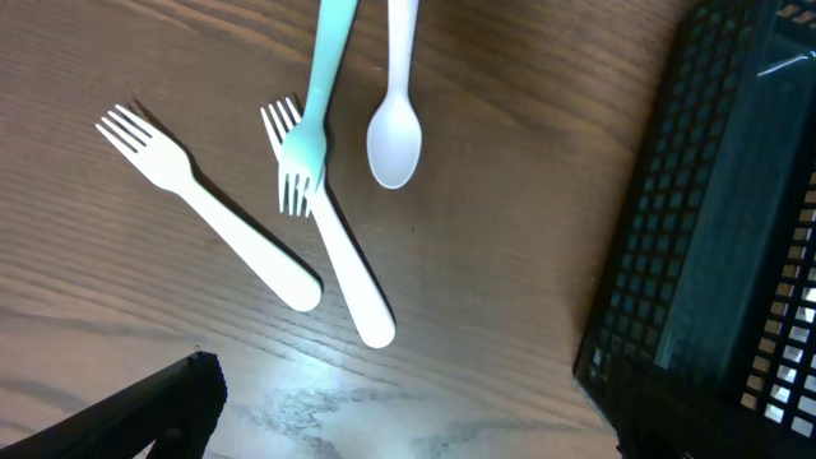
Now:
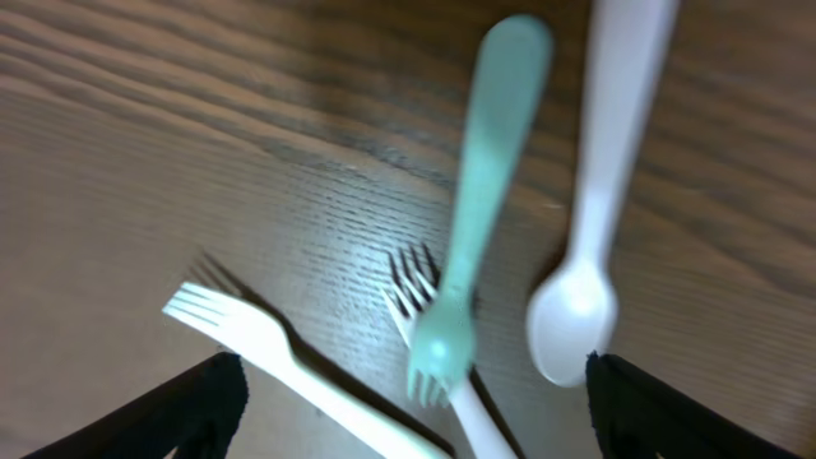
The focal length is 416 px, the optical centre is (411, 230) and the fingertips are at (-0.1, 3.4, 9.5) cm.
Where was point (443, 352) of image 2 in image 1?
[303, 154]
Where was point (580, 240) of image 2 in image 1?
[392, 78]
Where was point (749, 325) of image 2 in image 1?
[516, 155]
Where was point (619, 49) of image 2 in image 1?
out of view
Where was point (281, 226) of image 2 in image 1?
[197, 80]
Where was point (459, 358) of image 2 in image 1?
[316, 159]
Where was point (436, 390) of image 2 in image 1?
[301, 198]
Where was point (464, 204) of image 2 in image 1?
[317, 49]
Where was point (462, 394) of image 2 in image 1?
[318, 199]
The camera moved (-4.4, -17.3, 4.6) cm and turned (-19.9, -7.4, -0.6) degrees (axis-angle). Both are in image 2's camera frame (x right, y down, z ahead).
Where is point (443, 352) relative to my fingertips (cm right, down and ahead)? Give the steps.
Match in image 1: (303, 154)
Lens distortion: small
With the camera's turn undone = (303, 154) rotated by (19.9, 7.4, 0.6) degrees = (350, -9)
Parallax in y = -9 − 352 = -361 px
Pixels from centre = -9 − 230 = -239 px
Depth = (focal length × move down − pixels from centre × move ahead) ÷ parallax = (416 × (-17.3) − (-239) × 4.6) ÷ (-361) = (-7196.8 − (-1099.4)) ÷ (-361) = -6097.4 ÷ (-361) = 16.9 cm
Right of the camera = (x − centre x) × depth ÷ focal length = (443 − 411) × 16.9 ÷ 416 = 1.3 cm
Down from the camera = (y − centre y) × depth ÷ focal length = (352 − 230) × 16.9 ÷ 416 = 5.0 cm
Offset = (right, down, depth) − fingertips = (1.3, 5.0, 16.9) − (-0.1, 3.4, 9.5) = (1.4, 1.6, 7.4) cm
Would closing now pinch that exact spot? no
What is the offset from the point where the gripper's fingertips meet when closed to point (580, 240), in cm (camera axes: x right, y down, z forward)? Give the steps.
Match in image 1: (392, 78)
Lens distortion: small
With the camera's turn undone = (392, 78) rotated by (19.9, 7.4, 0.6) degrees = (451, -120)
Parallax in y = -120 − 240 = -360 px
Pixels from centre = -120 − 230 = -350 px
Depth = (focal length × move down − pixels from centre × move ahead) ÷ parallax = (416 × (-17.3) − (-350) × 4.6) ÷ (-360) = (-7196.8 − (-1610)) ÷ (-360) = -5586.8 ÷ (-360) = 15.5 cm
Right of the camera = (x − centre x) × depth ÷ focal length = (580 − 411) × 15.5 ÷ 416 = 6.3 cm
Down from the camera = (y − centre y) × depth ÷ focal length = (240 − 230) × 15.5 ÷ 416 = 0.4 cm
Offset = (right, down, depth) − fingertips = (6.3, 0.4, 15.5) − (-0.1, 3.4, 9.5) = (6.4, -3.0, 6.0) cm
Would closing now pinch that exact spot? no
